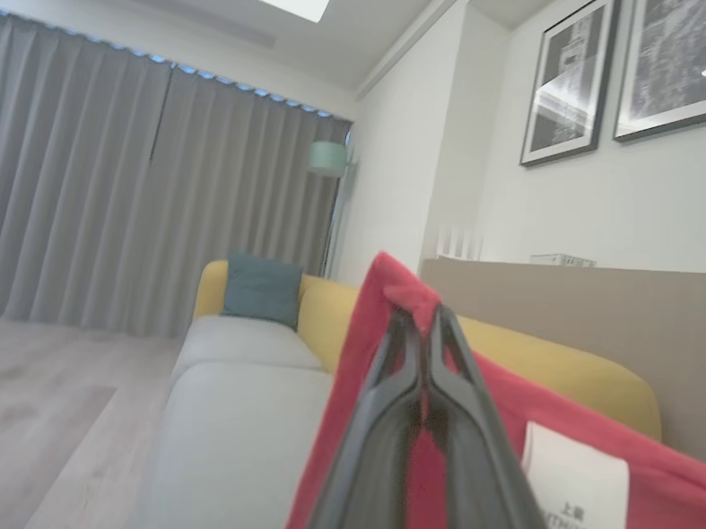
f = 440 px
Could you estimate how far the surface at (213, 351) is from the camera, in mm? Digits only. 1817
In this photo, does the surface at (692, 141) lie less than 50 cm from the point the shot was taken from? no
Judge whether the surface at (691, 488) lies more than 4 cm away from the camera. yes
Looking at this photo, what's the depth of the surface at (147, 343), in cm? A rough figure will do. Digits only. 327
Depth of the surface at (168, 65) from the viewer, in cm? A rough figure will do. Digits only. 359
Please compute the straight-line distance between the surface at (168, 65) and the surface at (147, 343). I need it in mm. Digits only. 2098
